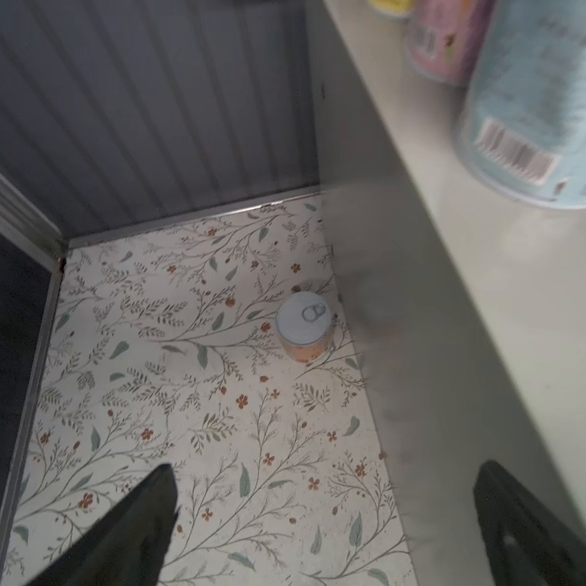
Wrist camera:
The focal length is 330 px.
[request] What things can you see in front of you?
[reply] Cans, a pale shelf, floral surface, dark ribbed panel
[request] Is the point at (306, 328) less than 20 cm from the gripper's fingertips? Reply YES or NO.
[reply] NO
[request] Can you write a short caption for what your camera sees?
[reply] A small pull-tab can sits on a floral-patterned surface beside a pale shelf holding other containers.
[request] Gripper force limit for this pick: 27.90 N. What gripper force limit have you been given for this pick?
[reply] My gripper force limit for this pick is 27.90 N.
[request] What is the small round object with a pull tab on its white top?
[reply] A small can
